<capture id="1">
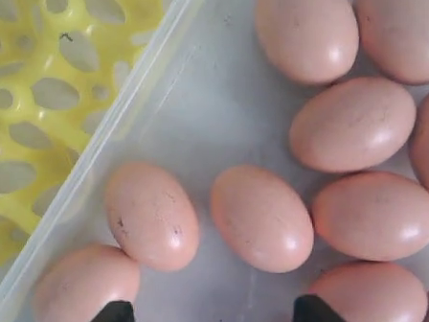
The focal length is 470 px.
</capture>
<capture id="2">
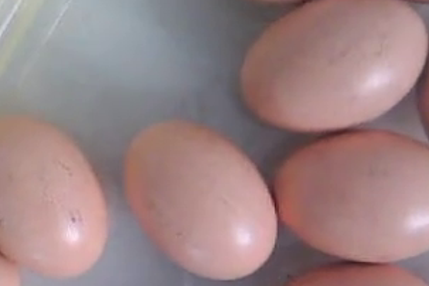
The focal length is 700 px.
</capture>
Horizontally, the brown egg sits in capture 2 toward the right.
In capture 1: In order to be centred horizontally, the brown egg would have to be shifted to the left.
